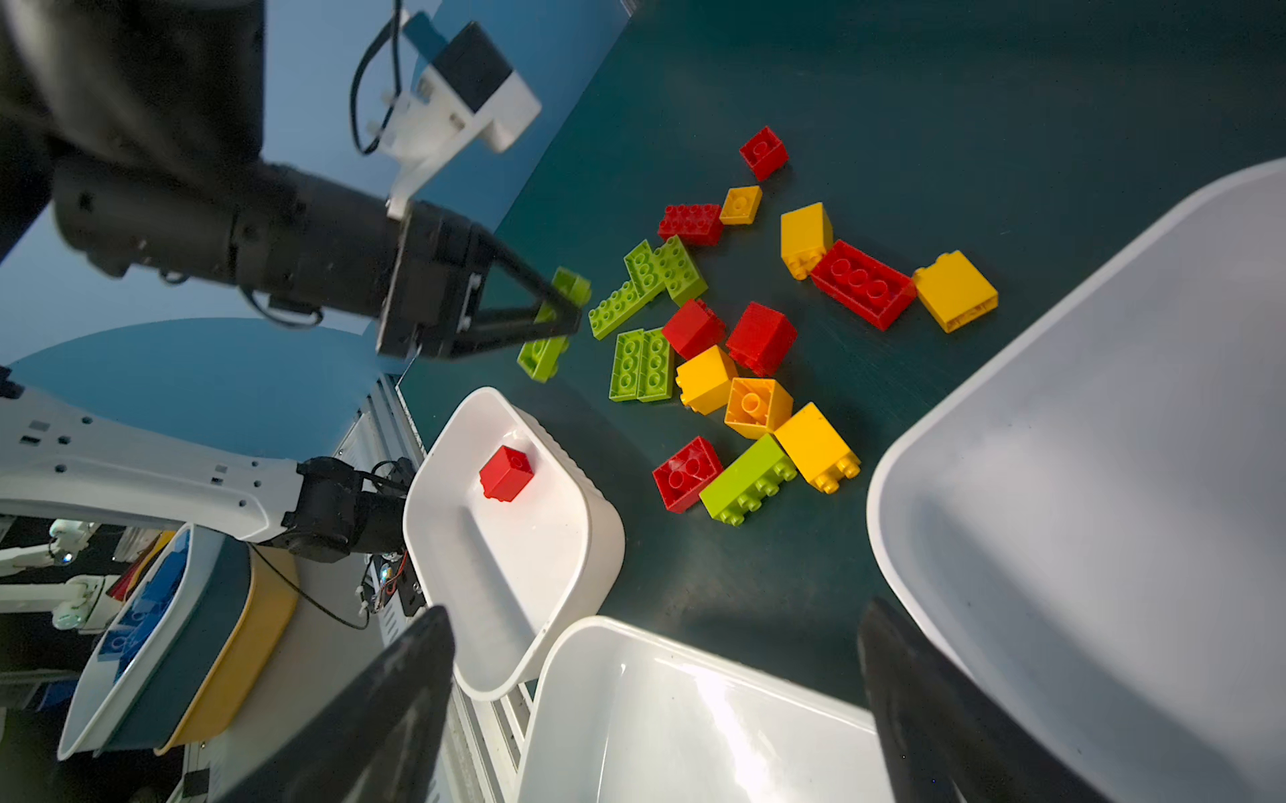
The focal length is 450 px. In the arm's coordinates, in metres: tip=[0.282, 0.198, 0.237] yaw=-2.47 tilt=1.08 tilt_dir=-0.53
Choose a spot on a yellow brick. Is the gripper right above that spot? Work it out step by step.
Yellow brick: at (953, 288)
Where the gripper would land: (857, 627)
Gap right in the picture ≈ 0.097 m
Gap up in the picture ≈ 0.176 m
Picture right, in the arm's axes = (cos(yaw), sin(yaw)) = (cos(-2.47), sin(-2.47)) = (-0.783, -0.622)
Picture up, in the arm's axes = (-sin(yaw), cos(yaw)) = (0.622, -0.783)
Move = gap right · picture right + gap up · picture up = 0.097 · (-0.783, -0.622) + 0.176 · (0.622, -0.783) = (0.034, -0.198) m
Target = tip + move = (0.282, 0.198) + (0.034, -0.198) = (0.316, 0.000) m
Length of the move = √(0.034² + (-0.198)²) = 0.201 m
Lined up (within 0.02 m)? 0.201 ≥ 0.02, so no
